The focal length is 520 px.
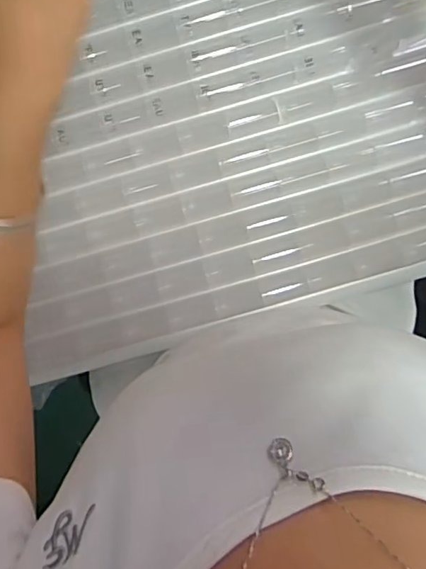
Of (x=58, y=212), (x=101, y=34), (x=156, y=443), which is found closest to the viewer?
(x=156, y=443)

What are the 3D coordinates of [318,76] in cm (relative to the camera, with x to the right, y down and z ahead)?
(7.9, -15.6, 37.1)

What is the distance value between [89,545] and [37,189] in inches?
7.09

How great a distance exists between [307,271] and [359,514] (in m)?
0.232

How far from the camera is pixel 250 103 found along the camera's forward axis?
0.374 m

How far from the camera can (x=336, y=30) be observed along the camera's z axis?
1.194 ft

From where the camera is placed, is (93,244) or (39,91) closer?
(39,91)

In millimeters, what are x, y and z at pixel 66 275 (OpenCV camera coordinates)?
(-114, -9, 401)

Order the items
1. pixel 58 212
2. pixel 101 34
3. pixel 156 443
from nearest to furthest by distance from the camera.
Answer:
pixel 156 443 → pixel 101 34 → pixel 58 212

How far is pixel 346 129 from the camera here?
385 mm

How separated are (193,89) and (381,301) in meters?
0.244

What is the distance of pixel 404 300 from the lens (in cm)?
47.6

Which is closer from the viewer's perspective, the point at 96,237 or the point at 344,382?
the point at 344,382

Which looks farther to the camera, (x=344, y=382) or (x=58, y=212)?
(x=58, y=212)

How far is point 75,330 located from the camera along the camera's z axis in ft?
1.368

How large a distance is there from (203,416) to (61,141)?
9.42 inches

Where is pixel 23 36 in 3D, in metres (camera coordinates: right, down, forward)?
(-0.088, -0.115, 0.220)

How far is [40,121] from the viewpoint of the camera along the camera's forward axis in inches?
10.11

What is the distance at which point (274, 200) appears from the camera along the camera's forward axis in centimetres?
39.6

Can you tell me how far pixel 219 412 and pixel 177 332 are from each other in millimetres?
197

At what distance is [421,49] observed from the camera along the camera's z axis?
1.240 feet

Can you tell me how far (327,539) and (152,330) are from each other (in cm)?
24.9

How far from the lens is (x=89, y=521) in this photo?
8.96 inches
